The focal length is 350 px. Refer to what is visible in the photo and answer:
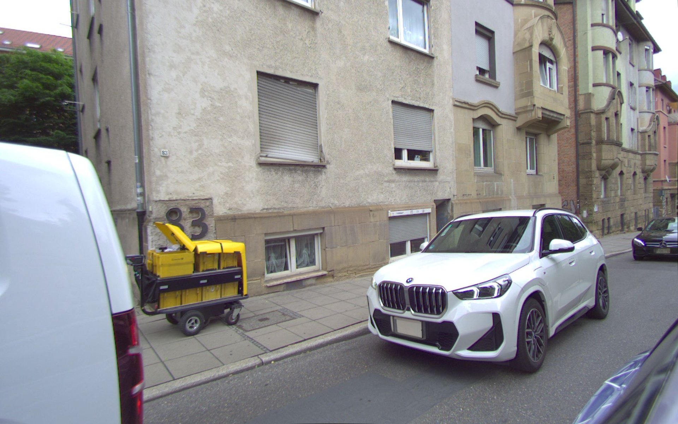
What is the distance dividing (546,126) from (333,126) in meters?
12.3

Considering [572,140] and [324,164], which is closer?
[324,164]

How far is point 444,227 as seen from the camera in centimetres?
527

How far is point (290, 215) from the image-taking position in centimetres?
702

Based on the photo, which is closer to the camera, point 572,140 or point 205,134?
point 205,134

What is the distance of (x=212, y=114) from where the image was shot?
615cm

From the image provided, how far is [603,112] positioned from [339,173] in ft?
64.5

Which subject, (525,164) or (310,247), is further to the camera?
(525,164)

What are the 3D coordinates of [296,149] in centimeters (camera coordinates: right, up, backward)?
(-79, 118, -736)

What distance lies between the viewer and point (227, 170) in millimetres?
6314

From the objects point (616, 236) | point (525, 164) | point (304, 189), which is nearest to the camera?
point (304, 189)

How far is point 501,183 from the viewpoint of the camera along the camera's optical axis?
42.3 ft

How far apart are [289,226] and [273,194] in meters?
0.72

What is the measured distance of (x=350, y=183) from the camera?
8191 millimetres

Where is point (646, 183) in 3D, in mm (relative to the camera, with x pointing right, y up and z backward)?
(25060, 1899, -28125)

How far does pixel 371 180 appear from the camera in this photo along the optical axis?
340 inches

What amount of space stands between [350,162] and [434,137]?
137 inches

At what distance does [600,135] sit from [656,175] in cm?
2187

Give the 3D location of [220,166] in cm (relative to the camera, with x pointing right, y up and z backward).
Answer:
(-202, 70, -623)

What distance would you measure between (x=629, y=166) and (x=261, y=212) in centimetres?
2857

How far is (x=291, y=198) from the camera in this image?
7150 millimetres

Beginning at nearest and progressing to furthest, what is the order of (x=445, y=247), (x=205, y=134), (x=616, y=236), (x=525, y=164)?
(x=445, y=247)
(x=205, y=134)
(x=525, y=164)
(x=616, y=236)

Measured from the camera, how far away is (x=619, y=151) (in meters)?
20.5
